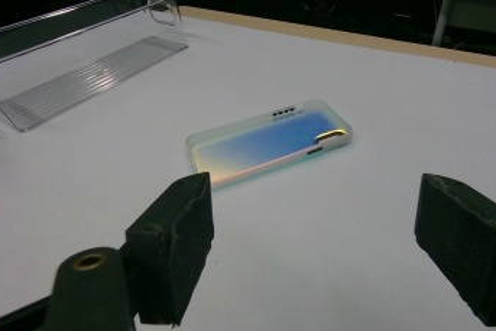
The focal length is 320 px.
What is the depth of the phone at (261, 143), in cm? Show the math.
True size ≈ 14.7 cm
Endpoints: (194, 164), (342, 119)
Size in the image = √((342 - 194)² + (164 - 119)²) = 155 px
Distance = focal length × true size / size in the image = 320 × 14.7 / 155 = 30.3 cm
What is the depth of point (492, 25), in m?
1.389
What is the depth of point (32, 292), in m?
0.203
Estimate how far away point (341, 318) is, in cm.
18.1
